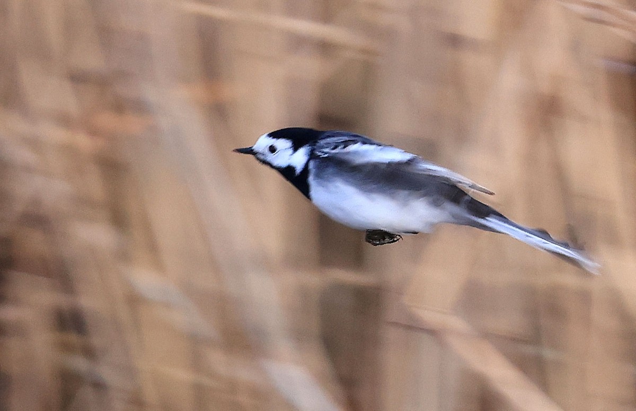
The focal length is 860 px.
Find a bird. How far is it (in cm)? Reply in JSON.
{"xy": [389, 188], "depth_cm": 39.6}
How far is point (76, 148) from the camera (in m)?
0.525
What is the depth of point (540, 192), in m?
0.478
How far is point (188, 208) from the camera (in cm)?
51.1
